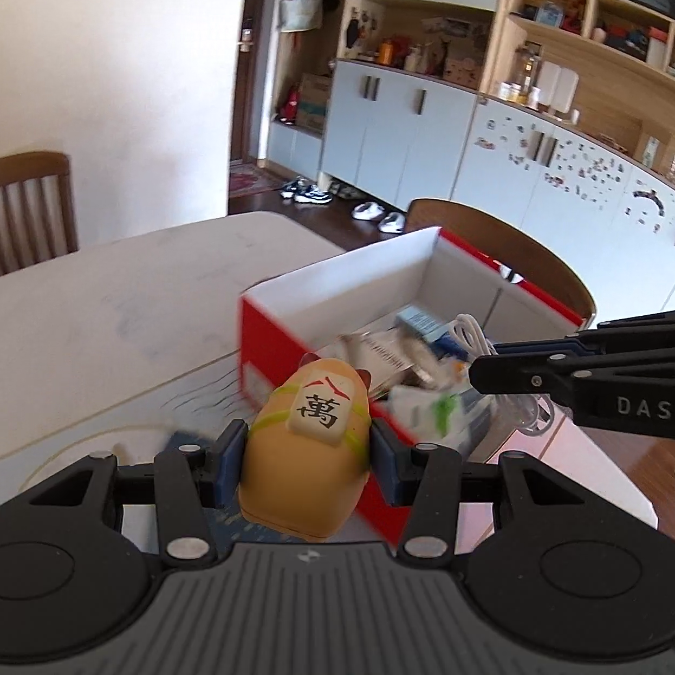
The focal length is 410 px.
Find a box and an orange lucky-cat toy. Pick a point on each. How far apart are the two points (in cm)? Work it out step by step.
Box: pixel (316, 86), depth ≈ 238.6 cm
Orange lucky-cat toy: pixel (306, 446), depth ≈ 12.4 cm
Difference in the image plane ≈ 170.1 cm
Depth difference = 238.6 - 12.4 = 226.2 cm
Distance = √(difference in the image plane² + depth difference²) = √(170.1² + 226.2²) = 283.0 cm
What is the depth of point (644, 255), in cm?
128.9
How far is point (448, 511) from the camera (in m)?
0.070
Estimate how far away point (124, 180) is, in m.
1.100
